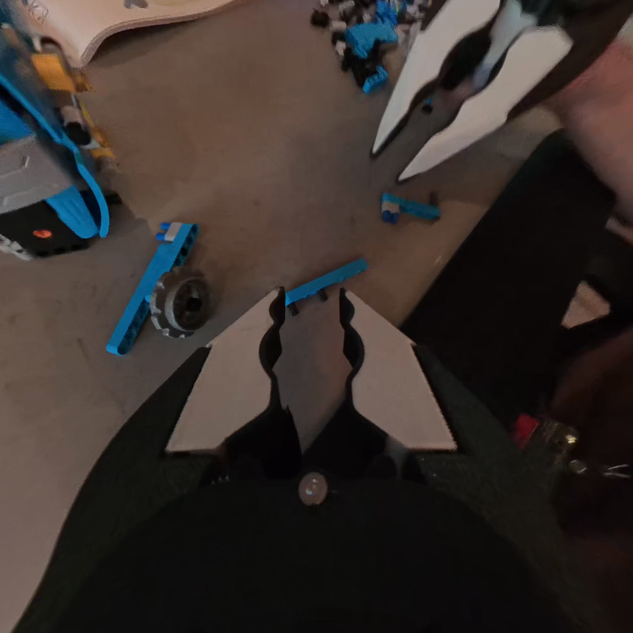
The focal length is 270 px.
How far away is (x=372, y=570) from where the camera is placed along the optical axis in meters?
0.042

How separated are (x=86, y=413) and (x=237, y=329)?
0.109 metres

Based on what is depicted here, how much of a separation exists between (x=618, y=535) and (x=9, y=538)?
0.320m

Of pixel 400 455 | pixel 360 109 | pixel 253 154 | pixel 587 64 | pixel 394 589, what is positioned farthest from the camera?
pixel 360 109

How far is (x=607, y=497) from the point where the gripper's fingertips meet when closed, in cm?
22.8

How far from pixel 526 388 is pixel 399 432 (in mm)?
177

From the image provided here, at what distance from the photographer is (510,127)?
0.307m

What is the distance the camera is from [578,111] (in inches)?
9.47

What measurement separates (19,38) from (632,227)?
502 millimetres

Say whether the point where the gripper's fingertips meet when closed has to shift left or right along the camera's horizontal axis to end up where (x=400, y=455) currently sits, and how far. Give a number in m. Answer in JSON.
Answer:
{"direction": "right", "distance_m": 0.020}

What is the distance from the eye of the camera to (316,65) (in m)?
0.253

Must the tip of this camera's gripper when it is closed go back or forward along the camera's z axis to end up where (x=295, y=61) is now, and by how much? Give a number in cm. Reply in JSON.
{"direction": "forward", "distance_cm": 9.5}

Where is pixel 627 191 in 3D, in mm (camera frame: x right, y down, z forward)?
(317, -128, 270)

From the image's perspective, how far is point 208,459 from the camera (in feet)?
0.198

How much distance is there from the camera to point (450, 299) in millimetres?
198

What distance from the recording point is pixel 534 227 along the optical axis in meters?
0.239

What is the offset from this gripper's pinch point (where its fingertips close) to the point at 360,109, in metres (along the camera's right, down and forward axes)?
(0.042, -0.183, 0.100)

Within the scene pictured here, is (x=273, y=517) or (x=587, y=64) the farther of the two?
(x=587, y=64)

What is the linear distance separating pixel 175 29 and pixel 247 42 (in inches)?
2.31

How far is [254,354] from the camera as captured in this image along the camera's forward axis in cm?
8.9

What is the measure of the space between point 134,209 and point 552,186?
14.59 inches

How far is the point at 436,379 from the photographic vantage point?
0.081m

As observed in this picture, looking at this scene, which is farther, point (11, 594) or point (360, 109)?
point (360, 109)

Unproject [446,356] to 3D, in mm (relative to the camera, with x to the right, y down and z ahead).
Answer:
(89, 27, 181)

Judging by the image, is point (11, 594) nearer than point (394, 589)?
No

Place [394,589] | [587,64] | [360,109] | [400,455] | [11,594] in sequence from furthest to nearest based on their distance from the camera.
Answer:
[360,109] → [587,64] → [11,594] → [400,455] → [394,589]

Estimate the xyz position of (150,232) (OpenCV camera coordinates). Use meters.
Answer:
(-0.108, -0.055, 0.173)
